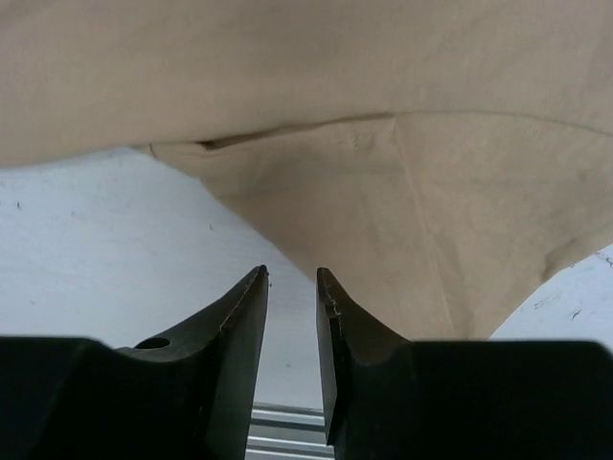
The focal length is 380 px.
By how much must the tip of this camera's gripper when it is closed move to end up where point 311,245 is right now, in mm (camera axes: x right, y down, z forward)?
(9, -12, 35)

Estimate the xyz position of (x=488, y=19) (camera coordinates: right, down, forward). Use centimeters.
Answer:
(6.4, -7.6, 13.1)

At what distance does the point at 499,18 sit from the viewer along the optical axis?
0.429 ft

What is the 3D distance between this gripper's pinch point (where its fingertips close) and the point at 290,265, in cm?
4.2

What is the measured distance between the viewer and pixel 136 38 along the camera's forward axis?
5.55 inches

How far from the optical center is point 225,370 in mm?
77

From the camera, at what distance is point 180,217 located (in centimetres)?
18.1

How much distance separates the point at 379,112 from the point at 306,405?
19.6 centimetres

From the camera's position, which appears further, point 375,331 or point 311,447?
point 311,447

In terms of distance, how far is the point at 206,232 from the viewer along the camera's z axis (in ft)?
0.604

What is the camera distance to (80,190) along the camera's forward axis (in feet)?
0.581

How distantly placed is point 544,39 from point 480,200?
65 mm

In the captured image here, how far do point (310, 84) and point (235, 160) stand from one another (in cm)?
4.5

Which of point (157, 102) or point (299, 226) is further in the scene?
point (299, 226)

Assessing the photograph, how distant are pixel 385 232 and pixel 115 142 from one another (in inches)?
5.03

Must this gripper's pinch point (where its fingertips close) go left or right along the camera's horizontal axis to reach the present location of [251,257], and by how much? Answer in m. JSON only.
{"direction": "left", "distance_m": 0.022}

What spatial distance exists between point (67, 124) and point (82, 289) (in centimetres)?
9.6

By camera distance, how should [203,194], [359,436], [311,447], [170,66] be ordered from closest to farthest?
[359,436], [170,66], [203,194], [311,447]

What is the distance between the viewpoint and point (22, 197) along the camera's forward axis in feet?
0.594

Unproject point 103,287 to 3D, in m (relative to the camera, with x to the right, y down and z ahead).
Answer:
(-0.113, 0.028, 0.207)

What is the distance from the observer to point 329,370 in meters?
0.090

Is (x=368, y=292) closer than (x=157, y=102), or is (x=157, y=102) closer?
(x=157, y=102)

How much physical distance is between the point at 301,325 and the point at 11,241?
0.525ft

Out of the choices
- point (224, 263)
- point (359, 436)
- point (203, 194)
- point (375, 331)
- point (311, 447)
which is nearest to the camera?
point (359, 436)

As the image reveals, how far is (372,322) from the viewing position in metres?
0.094

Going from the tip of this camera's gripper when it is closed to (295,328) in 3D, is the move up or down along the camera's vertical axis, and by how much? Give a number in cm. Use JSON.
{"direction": "down", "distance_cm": 3.6}

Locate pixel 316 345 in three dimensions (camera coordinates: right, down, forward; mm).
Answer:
(6, 65, 221)
